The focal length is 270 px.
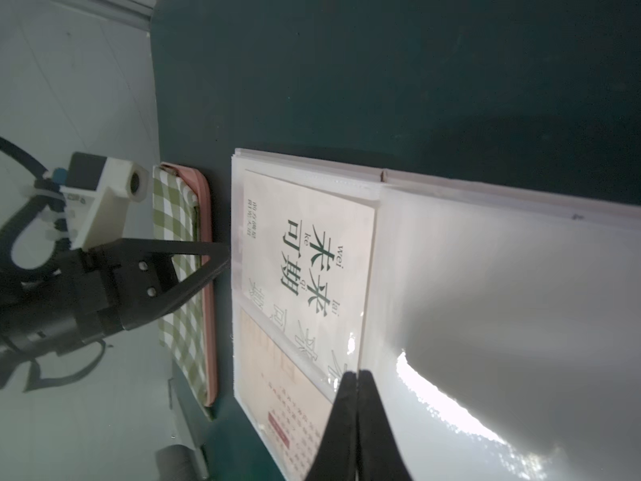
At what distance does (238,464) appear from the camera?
356mm

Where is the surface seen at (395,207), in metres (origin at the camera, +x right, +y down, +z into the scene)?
(0.033, -0.014, 0.115)

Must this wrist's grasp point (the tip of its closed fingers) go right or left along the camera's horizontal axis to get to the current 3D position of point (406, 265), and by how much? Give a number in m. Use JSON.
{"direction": "right", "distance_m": 0.027}

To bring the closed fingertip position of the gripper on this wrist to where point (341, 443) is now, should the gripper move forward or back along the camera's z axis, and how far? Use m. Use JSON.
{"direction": "back", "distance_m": 0.026}

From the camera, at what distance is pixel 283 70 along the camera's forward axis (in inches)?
7.51

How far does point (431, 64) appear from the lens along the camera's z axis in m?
0.108

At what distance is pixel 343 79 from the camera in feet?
0.478

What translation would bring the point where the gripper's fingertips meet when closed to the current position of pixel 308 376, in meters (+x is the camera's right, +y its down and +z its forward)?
(-0.017, 0.033, 0.082)

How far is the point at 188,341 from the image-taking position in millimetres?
449

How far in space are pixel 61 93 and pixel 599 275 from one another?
67.6 centimetres

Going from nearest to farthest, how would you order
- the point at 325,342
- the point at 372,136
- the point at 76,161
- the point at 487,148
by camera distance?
the point at 487,148 < the point at 372,136 < the point at 325,342 < the point at 76,161

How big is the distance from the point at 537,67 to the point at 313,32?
0.130m

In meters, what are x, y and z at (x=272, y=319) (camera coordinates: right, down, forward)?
(-0.034, 0.055, 0.208)

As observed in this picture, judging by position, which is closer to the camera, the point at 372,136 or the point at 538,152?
the point at 538,152

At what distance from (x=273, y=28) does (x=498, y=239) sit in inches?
8.04

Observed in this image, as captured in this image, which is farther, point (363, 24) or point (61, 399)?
point (61, 399)

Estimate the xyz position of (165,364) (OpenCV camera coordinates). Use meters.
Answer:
(-0.376, 0.284, 0.710)

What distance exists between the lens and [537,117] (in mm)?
81

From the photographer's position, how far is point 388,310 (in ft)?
0.402

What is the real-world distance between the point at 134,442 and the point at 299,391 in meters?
0.789

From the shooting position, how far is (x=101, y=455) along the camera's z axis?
0.690m

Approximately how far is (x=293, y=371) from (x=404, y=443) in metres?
0.090

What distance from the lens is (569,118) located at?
0.075 m

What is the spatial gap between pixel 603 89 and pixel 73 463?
3.251 feet

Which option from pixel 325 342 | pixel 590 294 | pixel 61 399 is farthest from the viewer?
pixel 61 399

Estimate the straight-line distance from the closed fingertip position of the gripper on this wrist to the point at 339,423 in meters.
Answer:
0.022

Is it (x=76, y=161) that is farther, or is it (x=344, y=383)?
(x=76, y=161)
